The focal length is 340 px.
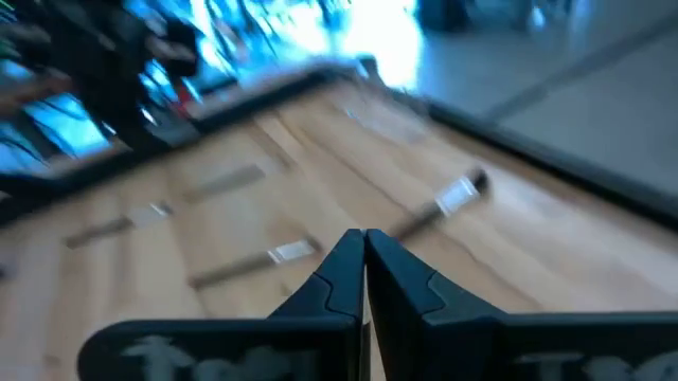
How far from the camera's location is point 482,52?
2709 mm

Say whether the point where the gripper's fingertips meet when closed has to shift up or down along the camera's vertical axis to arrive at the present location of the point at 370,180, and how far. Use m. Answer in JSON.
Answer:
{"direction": "up", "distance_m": 0.027}

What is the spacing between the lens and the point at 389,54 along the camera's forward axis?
10.192 ft

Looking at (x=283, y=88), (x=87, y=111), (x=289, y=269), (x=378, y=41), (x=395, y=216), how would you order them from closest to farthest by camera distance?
(x=289, y=269) < (x=395, y=216) < (x=87, y=111) < (x=283, y=88) < (x=378, y=41)

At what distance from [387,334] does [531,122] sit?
2.088 m

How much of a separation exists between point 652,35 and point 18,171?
3354 mm

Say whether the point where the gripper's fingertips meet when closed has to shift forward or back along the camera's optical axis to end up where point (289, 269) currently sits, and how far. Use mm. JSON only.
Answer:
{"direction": "forward", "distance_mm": 214}

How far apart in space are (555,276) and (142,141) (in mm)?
563

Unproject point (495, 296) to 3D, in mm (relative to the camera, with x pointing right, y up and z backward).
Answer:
(120, -83, -260)

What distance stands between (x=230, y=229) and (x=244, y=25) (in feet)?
11.777

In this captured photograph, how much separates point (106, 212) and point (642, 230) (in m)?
0.592

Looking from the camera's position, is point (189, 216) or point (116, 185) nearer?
point (189, 216)

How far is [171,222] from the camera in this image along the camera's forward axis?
0.418 m

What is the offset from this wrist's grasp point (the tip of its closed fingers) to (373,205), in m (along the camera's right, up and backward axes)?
(0.028, -0.001, -0.258)

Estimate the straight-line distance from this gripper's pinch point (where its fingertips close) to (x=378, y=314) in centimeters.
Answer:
2.6

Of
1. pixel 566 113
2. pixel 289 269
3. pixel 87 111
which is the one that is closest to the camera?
pixel 289 269

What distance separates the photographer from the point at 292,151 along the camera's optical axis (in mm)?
489

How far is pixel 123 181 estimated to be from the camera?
52.3 centimetres

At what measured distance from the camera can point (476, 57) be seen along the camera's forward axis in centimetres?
266.2

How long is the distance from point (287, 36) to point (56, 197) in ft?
12.603

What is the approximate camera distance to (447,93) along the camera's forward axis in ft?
7.564

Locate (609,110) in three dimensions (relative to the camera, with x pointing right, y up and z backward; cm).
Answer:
(142.5, 40.2, -178.1)

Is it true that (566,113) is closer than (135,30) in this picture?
No

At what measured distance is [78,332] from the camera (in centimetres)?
31.3

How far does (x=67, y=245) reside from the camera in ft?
1.395

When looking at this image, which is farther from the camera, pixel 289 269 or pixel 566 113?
pixel 566 113

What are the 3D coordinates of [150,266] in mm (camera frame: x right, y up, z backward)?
(-198, -84, -364)
